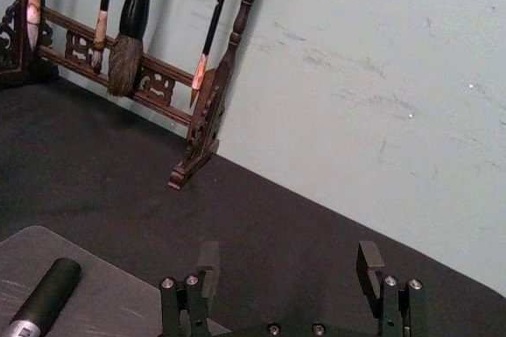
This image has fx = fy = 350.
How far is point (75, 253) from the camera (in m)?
0.256
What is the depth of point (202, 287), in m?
0.137
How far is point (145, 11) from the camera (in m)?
0.337
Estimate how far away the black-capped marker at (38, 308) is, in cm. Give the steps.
Real size ≈ 2.1 cm
Edge pixels: (26, 300), (55, 321)
Apparent size = √((55 − 26)² + (321 − 300)²) = 36 px
Depth = focal length × real size ÷ apparent size = 350 × 2.1 ÷ 36 = 20.4 cm
